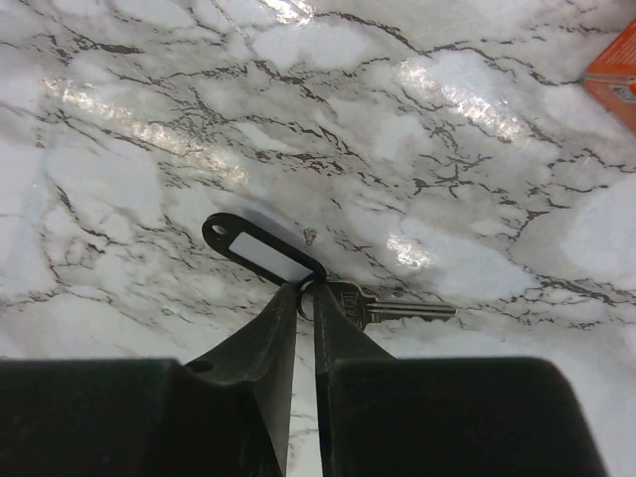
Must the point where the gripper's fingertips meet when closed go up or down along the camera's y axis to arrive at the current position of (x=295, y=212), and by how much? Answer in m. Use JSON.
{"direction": "up", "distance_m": 0.030}

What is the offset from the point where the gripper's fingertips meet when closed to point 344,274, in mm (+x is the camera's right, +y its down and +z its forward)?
(15, -7, 1)

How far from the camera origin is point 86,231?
14.8 centimetres

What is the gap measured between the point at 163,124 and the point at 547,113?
0.124 m

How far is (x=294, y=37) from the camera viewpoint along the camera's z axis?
0.383ft

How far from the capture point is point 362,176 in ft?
0.438

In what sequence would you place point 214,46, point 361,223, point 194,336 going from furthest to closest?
point 194,336 > point 361,223 > point 214,46

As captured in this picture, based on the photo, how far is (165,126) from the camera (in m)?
0.130

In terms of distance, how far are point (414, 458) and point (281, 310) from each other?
0.277 ft

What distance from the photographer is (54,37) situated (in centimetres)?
12.0

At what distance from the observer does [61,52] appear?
122 mm

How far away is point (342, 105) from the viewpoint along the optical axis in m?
0.124

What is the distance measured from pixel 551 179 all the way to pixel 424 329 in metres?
0.073

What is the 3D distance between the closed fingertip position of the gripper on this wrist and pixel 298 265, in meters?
0.011

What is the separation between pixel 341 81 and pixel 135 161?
7.6 cm

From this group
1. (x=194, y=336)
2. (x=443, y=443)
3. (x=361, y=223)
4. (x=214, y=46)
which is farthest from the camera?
(x=194, y=336)

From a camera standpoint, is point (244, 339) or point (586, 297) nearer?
point (244, 339)

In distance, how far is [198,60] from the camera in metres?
0.121

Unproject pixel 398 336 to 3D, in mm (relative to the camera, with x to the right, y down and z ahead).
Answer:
(32, 40, 161)

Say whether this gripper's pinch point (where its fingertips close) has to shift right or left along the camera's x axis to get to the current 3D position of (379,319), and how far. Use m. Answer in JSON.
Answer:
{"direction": "right", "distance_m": 0.029}

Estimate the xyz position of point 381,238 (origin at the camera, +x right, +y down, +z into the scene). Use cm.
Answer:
(2.2, -0.1, 14.3)

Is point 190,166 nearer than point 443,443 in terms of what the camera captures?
No

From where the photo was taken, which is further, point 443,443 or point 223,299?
point 223,299

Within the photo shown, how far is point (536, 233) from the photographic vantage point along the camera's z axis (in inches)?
5.48

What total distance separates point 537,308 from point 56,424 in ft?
0.531

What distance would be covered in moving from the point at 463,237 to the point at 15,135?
0.162m

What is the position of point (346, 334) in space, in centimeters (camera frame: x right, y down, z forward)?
(0.6, 2.2, 9.3)
